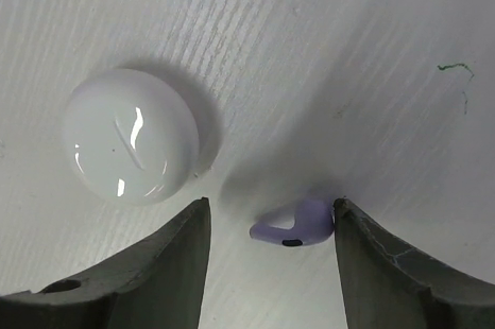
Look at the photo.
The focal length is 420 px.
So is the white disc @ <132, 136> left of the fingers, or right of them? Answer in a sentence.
In the photo, the white disc @ <132, 136> is found to the left of the gripper.

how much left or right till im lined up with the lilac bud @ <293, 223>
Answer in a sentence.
The lateral shift required before the jaws line up with the lilac bud @ <293, 223> is 0.8 cm to the right.

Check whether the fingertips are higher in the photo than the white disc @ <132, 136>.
No.

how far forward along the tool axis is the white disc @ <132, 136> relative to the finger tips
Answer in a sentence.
The approach-axis offset between the TCP and the white disc @ <132, 136> is 1.1 cm.

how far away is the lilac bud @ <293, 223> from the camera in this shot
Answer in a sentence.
Relative to the camera, the lilac bud @ <293, 223> sits at a depth of 15.8 cm.

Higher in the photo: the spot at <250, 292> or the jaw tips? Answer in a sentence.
In the photo, the jaw tips appear higher than the spot at <250, 292>.

